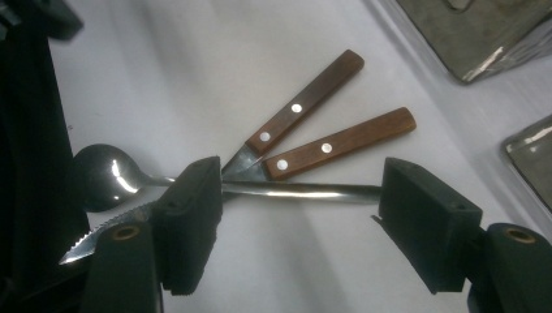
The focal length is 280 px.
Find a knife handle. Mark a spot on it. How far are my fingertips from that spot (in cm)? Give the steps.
Where the fingertips would meet: at (298, 173), depth ≈ 11.2 cm
Knife handle: at (393, 124), depth ≈ 17.0 cm
Forward = object depth − fingertip depth = 17.0 − 11.2 = 5.8 cm
Right of the fingertips ≈ 6.2 cm
Down from the fingertips ≈ -2.6 cm
Total distance = √(forward² + right² + down²) = √(5.8² + 6.2² + (-2.6)²) = 8.9 cm
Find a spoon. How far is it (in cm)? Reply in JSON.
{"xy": [106, 178], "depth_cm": 14.9}
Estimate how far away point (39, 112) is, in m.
0.20
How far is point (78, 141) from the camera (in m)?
0.17
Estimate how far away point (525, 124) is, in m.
0.19
